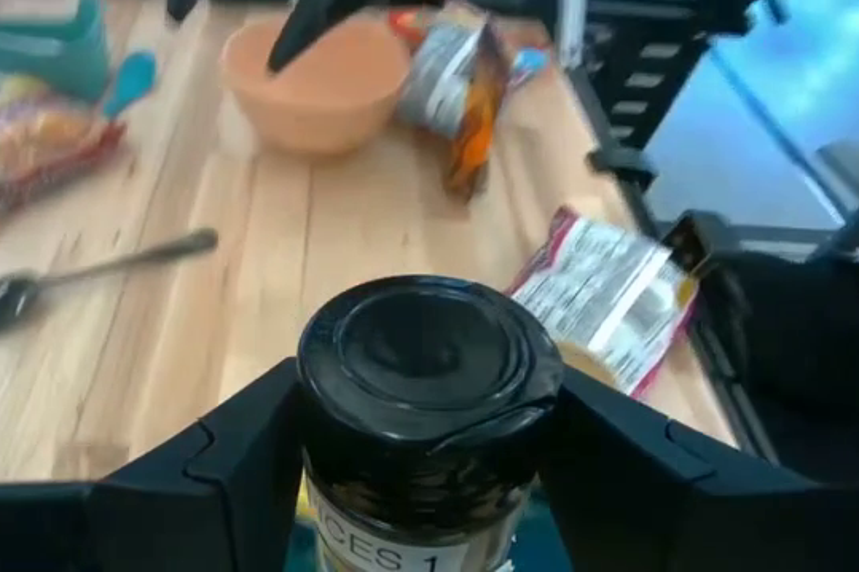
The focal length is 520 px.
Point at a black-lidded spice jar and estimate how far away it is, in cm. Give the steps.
Location: (429, 362)
Edge pixels: (303, 423), (537, 423)
Apparent span = 537 − 303 = 234 px
True span ≈ 3.6 cm
Distance from the camera = focal length × true span / apparent span = 520 × 3.6 / 234 = 8.0 cm
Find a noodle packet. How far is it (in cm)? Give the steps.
Location: (603, 287)
Edge pixels: (537, 252), (673, 338)
Apparent span = √((673 − 537)² + (338 − 252)²) = 161 px
True span ≈ 10.1 cm
Distance from the camera = focal length × true span / apparent span = 520 × 10.1 / 161 = 32.6 cm
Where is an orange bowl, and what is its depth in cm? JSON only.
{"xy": [319, 107], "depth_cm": 37.3}
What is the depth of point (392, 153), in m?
0.47
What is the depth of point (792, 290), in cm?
69.2
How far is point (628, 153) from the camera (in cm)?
48.4
